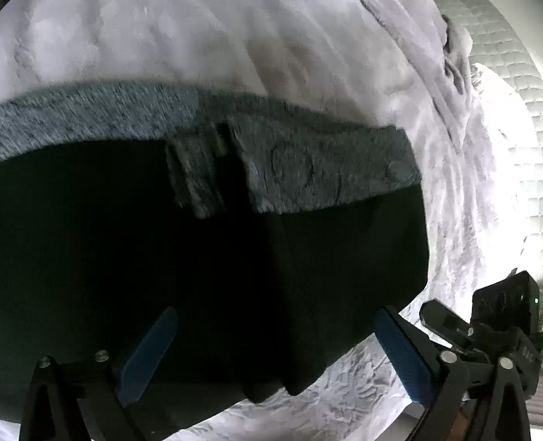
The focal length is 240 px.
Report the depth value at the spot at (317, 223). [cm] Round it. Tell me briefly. 15 cm from the camera.
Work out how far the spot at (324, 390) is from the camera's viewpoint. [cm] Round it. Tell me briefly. Depth: 15 cm.
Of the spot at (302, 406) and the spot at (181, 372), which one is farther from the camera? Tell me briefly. The spot at (302, 406) lies farther out.
